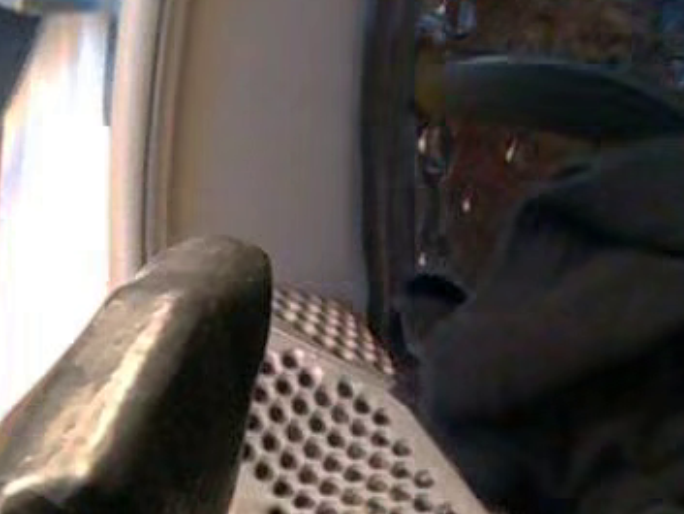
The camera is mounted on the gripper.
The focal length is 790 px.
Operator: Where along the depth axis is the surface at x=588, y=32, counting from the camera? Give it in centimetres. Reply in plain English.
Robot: The depth is 45.3 cm.
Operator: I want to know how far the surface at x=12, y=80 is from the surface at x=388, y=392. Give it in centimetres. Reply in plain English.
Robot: ~15.0 cm
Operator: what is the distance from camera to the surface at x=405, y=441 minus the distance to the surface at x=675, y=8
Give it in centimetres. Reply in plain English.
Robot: Looks like -27.0 cm.
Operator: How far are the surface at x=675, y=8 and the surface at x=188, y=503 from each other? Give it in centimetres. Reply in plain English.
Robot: I'd say 51.7 cm.
